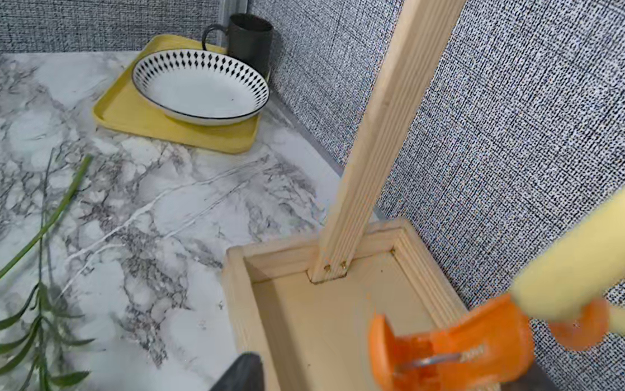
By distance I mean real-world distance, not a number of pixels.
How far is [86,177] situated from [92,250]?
113mm

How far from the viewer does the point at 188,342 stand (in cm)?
40.4

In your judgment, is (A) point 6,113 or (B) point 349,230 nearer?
(B) point 349,230

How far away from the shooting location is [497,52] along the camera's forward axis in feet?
1.31

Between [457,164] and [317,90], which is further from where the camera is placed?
[317,90]

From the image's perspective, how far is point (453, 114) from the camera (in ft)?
1.55

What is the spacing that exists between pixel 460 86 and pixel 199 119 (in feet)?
1.24

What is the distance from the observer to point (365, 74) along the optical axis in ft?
1.90

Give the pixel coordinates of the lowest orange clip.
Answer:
(450, 350)

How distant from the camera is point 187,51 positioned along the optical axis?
2.314ft

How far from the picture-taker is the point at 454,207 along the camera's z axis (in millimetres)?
501

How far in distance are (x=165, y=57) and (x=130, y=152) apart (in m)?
0.20

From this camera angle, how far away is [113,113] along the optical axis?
0.61 metres

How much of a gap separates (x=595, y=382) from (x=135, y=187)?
22.85 inches

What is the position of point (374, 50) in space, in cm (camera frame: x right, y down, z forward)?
(9.6, -20.9, 55.4)

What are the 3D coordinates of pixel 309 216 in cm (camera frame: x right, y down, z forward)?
(0.0, 2.6, 55.2)

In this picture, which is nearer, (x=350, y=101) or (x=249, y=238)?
(x=249, y=238)

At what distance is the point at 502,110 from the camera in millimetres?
413
